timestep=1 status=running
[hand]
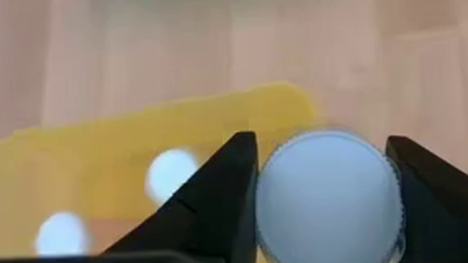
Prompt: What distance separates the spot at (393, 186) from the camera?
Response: 94 mm.

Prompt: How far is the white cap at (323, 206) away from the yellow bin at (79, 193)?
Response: 292 mm.

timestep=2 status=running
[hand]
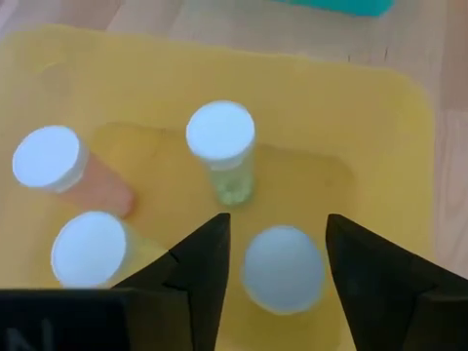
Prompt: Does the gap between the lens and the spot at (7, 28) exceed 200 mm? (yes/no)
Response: Yes.

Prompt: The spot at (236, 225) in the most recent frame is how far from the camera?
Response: 174 mm.

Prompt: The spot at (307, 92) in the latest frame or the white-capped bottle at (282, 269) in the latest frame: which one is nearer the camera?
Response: The white-capped bottle at (282, 269) in the latest frame.

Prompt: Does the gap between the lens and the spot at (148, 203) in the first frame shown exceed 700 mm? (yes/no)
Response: No.

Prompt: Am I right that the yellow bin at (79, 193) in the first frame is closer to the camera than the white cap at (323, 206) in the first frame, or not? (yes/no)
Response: No.

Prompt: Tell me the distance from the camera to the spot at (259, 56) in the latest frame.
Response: 131 mm.

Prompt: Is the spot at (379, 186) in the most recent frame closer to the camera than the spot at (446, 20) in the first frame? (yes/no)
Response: Yes.

